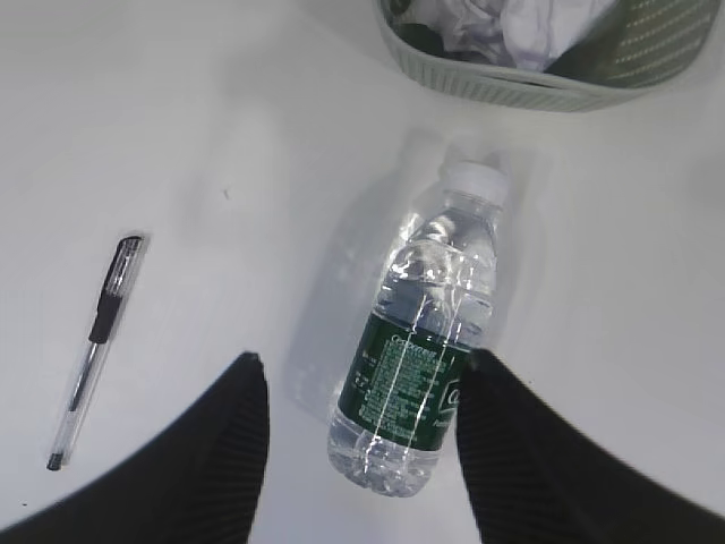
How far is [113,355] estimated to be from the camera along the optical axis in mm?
344

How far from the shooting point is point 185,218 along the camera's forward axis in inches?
13.41

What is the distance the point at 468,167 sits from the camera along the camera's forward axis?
29.0cm

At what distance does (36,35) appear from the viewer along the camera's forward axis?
0.345 metres

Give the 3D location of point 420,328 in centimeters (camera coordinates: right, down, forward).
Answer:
(2.8, 3.9, 27.7)

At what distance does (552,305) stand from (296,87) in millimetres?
200

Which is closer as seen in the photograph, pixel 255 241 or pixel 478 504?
pixel 478 504

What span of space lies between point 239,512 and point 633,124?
313 millimetres

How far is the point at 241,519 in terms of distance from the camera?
98 millimetres

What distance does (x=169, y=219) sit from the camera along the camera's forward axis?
1.119 ft

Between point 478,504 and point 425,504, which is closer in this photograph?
point 478,504

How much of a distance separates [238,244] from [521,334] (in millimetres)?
178

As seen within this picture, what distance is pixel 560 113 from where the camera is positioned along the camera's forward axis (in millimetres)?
327

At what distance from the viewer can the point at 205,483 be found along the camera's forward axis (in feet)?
0.250

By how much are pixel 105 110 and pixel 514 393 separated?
0.327 m

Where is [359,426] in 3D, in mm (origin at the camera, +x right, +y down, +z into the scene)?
(-2, 89, 281)

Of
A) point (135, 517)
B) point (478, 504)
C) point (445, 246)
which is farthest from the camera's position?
point (445, 246)

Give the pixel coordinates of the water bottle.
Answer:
(425, 338)
